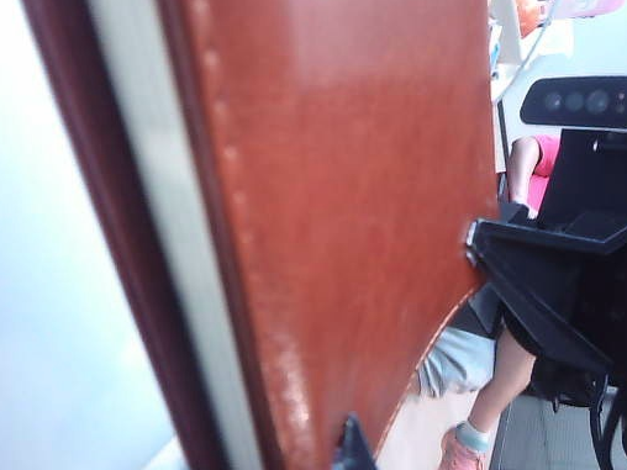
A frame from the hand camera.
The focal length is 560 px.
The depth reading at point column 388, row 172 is 0.110 meters.
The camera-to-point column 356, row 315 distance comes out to 0.101 meters.
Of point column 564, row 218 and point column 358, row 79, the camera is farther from point column 564, row 218.
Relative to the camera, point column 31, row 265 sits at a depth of 0.195 meters.
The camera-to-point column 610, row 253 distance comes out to 0.181 meters.
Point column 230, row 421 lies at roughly 0.078 meters from the camera.
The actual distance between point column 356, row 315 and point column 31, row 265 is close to 0.139 meters.
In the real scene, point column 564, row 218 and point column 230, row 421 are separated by 0.170 meters, point to point.
